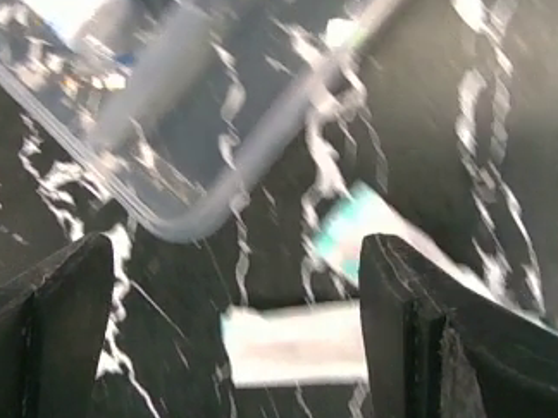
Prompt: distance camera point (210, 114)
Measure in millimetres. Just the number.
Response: 264

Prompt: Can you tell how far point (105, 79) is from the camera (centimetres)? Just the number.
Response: 27.4

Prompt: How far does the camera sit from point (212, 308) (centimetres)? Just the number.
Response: 27.5

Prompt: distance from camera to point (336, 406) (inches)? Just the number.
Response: 10.4

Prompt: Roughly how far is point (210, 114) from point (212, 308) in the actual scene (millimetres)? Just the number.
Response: 78

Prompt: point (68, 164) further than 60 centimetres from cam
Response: No.

